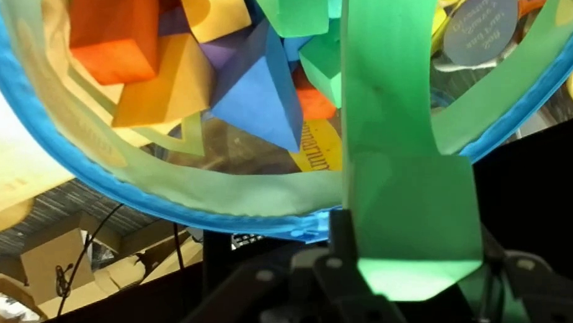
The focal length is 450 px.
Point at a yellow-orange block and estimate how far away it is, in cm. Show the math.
Pixel: (164, 99)
Edge pixels: (124, 85), (214, 72)
Size in the image = √((214 − 124)² + (85 − 72)²) = 91 px
Physical size ≈ 6.3 cm
Depth = focal length × physical size / size in the image = 450 × 6.3 / 91 = 31.2 cm
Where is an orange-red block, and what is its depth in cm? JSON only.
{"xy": [114, 15], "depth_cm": 26.7}
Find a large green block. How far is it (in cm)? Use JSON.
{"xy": [320, 52], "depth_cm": 33.7}
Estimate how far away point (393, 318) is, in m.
0.094
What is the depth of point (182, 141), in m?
0.341
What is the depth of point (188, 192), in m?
0.318
